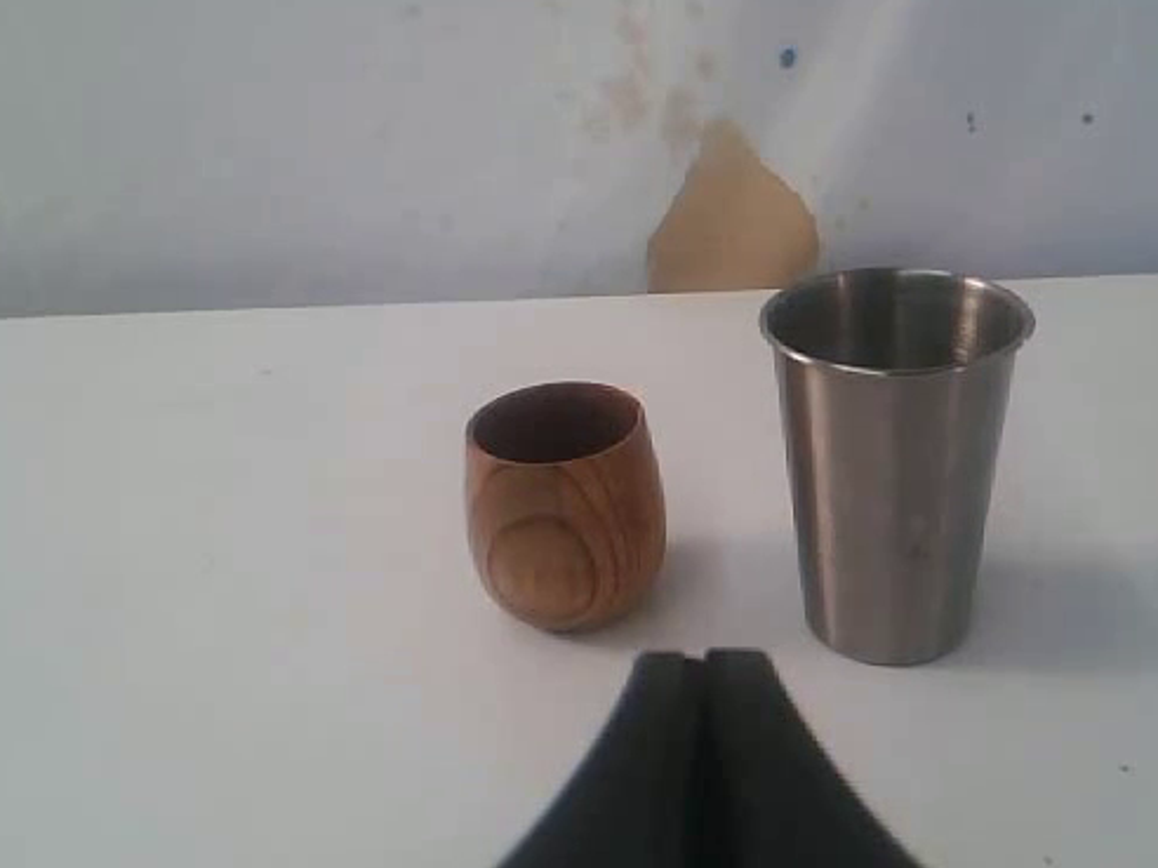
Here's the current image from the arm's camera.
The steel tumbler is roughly 69 mm across.
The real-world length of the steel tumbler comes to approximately 133 mm.
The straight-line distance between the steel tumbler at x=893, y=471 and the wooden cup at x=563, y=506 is 108 mm.
